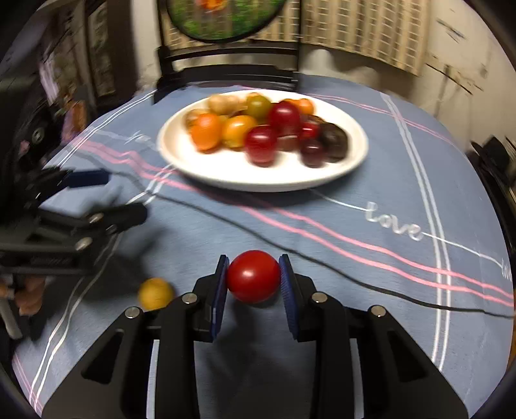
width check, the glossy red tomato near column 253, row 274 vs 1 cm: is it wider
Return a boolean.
True
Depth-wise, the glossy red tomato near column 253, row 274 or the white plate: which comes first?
The glossy red tomato
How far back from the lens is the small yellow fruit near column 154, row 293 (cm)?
10.9 cm
